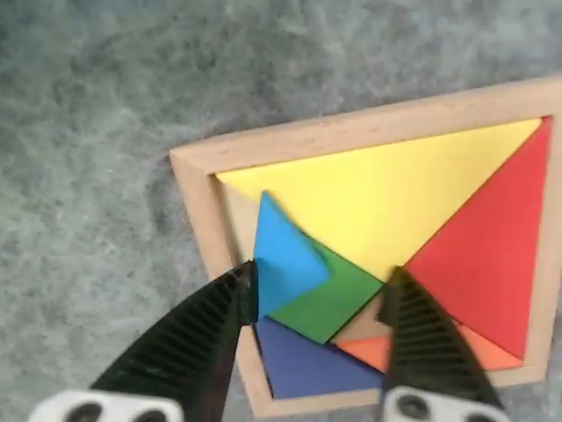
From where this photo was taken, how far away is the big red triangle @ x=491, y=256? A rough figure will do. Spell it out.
Fifteen centimetres.
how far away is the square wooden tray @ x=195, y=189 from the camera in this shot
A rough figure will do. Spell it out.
Thirteen centimetres.
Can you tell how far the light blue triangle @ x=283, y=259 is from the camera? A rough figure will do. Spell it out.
Fourteen centimetres.
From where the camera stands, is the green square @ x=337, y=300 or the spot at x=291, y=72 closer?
The spot at x=291, y=72.
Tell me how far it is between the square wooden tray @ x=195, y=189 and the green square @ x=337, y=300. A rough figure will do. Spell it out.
Seven centimetres.
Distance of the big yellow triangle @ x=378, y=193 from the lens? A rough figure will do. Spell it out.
Thirteen centimetres.
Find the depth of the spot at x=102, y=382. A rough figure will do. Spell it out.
Eight centimetres.
